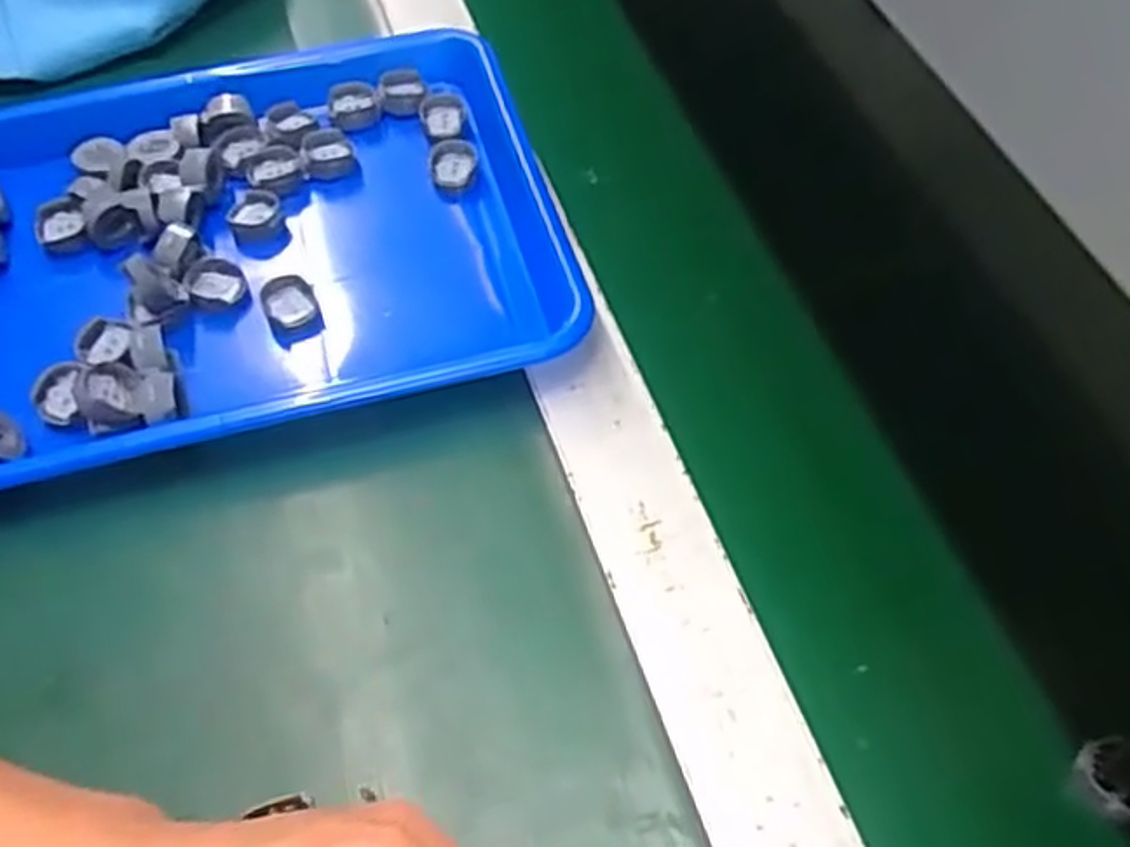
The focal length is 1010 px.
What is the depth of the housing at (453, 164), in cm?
53.7
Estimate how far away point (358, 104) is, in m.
0.559
